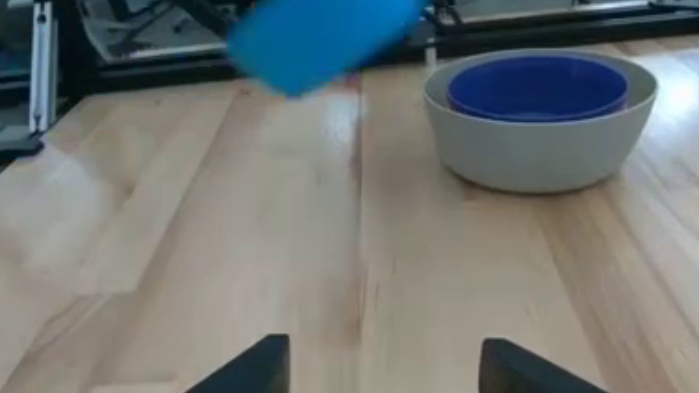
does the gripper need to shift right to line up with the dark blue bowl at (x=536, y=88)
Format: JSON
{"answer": true}
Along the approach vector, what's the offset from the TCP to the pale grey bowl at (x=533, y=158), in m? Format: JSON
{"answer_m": 0.300}
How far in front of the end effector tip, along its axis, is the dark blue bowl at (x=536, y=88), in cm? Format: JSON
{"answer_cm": 40.1}
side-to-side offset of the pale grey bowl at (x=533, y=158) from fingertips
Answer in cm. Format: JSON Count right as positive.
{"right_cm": 11.6}
